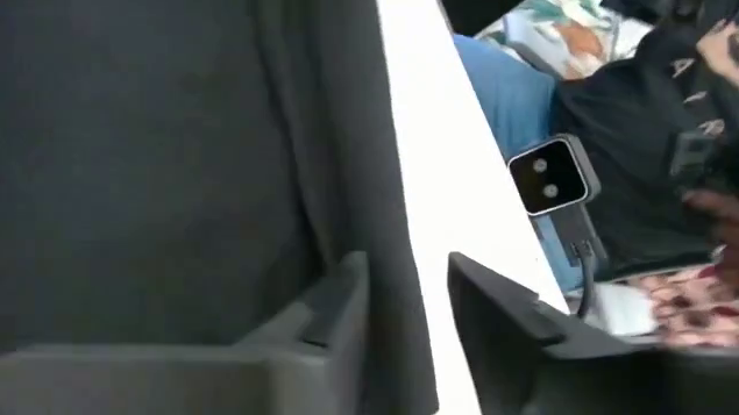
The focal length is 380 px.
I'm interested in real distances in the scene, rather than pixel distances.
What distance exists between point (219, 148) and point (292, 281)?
0.059 meters

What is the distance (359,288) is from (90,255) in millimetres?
92

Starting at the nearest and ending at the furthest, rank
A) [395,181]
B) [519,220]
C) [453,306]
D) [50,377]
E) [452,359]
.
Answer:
[50,377] → [453,306] → [395,181] → [452,359] → [519,220]

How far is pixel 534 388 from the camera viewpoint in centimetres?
6.1

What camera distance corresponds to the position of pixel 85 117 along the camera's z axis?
5.07 inches

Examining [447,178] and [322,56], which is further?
[447,178]

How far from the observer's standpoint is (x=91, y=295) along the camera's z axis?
0.380 feet

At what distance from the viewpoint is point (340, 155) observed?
14.0cm

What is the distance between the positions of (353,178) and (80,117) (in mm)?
95

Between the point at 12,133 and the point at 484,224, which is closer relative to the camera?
the point at 12,133

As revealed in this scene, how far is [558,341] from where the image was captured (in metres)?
0.060

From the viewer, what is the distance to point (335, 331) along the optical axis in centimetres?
6.3

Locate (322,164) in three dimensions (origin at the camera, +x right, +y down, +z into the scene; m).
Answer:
(-0.018, -0.016, 0.144)

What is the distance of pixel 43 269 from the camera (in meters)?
0.112

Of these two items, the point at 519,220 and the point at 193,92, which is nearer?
the point at 193,92

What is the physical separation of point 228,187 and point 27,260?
6.2 centimetres

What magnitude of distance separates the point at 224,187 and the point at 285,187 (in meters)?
0.023

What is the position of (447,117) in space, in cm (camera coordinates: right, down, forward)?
(6.3, -7.3, 30.6)

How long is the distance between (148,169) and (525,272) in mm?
260

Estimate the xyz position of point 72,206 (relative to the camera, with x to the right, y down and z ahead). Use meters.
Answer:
(-0.094, 0.000, 0.119)

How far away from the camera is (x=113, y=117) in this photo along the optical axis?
13.3 cm

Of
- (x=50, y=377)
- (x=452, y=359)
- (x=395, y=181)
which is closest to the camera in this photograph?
(x=50, y=377)

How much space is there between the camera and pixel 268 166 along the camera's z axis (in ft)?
0.500
